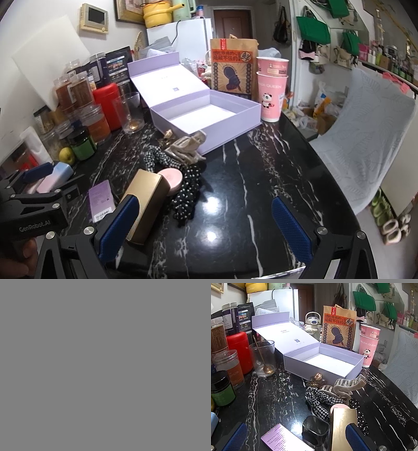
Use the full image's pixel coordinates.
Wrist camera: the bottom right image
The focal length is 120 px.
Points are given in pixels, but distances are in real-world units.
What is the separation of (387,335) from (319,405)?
2378 mm

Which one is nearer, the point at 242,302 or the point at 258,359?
the point at 258,359

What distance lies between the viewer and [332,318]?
0.505 meters

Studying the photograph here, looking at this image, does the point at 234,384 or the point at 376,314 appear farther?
the point at 376,314

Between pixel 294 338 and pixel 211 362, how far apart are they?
1.103 feet

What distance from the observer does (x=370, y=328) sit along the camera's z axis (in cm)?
40.9

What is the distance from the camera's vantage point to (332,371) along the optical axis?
423 mm

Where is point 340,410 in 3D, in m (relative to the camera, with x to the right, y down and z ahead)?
(0.046, 0.072, 0.192)

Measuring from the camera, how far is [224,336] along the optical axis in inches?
10.59

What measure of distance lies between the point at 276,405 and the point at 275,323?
16.57 inches

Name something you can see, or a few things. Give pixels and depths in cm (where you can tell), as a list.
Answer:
- spoon (267, 370): 36.5 cm
- flat purple packet (287, 445): 16.2 cm
- black square cup (315, 429): 17.3 cm
- open lavender box (314, 372): 34.1 cm
- gold carton (344, 435)
- gingham scrunchie (319, 398): 28.1 cm

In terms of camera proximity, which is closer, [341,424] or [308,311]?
[341,424]

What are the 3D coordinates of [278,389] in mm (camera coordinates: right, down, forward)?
(-101, 62, 320)

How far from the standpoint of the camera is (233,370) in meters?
0.284

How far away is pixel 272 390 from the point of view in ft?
1.030

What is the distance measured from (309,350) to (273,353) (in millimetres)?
184

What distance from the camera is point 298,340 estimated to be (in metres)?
0.493

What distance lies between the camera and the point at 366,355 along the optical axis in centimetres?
46.2
